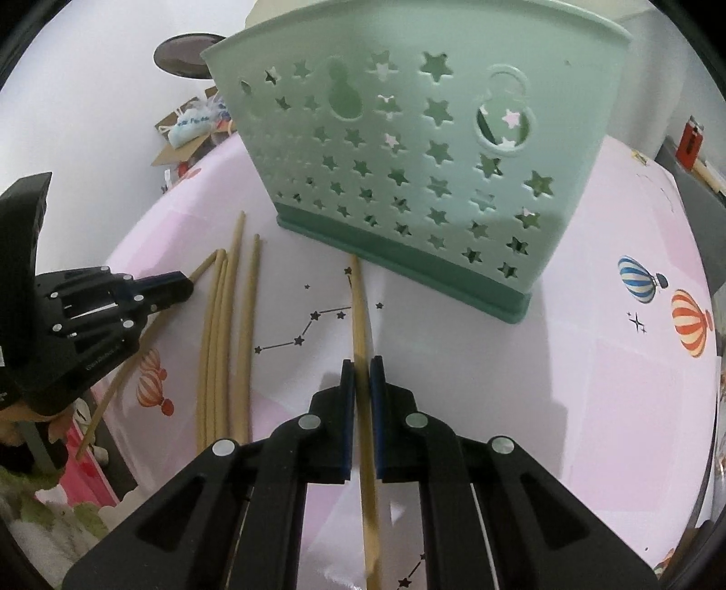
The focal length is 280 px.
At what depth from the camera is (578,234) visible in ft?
0.518

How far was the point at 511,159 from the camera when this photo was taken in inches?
2.84

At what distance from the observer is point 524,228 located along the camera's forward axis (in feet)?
0.296

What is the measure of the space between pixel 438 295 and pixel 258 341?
10.7cm

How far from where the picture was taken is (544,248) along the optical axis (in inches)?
3.60

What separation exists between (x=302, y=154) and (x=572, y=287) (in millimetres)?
177

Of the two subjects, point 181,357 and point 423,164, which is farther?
point 181,357

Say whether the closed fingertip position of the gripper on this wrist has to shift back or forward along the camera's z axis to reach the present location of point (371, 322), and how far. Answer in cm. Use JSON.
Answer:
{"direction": "forward", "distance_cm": 2.1}

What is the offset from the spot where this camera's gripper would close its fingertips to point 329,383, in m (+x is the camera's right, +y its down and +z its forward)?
(-0.017, 0.006, 0.007)

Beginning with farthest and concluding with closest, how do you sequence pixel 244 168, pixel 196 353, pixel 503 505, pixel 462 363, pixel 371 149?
pixel 244 168 → pixel 196 353 → pixel 462 363 → pixel 371 149 → pixel 503 505

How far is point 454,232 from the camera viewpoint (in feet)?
0.381

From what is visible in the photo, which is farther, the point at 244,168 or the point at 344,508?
the point at 244,168

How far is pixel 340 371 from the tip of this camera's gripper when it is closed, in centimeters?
1.5

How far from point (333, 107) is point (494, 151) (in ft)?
0.210

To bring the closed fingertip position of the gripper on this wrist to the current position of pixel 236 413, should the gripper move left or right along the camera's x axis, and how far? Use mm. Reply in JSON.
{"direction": "left", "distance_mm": 68}

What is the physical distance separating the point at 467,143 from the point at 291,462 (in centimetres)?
10.8

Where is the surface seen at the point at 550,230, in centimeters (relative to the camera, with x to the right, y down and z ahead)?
(6.9, -2.5, 8.3)

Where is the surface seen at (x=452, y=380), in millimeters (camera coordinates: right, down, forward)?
(45, 39, 127)

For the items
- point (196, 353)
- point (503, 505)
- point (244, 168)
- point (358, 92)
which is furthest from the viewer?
point (244, 168)

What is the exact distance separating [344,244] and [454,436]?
0.439ft

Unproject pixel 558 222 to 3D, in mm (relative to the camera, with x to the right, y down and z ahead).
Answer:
(70, -27, 78)

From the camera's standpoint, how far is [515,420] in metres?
0.110

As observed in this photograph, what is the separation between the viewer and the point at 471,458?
67mm

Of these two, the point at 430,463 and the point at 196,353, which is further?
the point at 196,353

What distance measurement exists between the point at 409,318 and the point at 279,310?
0.077 meters

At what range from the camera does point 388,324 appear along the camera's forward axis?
148 millimetres

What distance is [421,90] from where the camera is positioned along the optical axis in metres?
0.069
